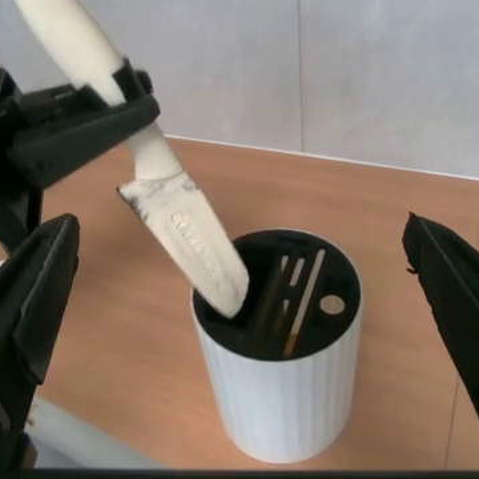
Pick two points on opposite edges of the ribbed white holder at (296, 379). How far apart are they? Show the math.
Real size ≈ 12.8 cm
Opposite edges: (213, 387), (354, 374)
Size in the image = √((354 - 213)² + (387 - 374)²) = 142 px
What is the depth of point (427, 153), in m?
0.711
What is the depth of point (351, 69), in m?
0.684
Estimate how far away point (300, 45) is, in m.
0.702
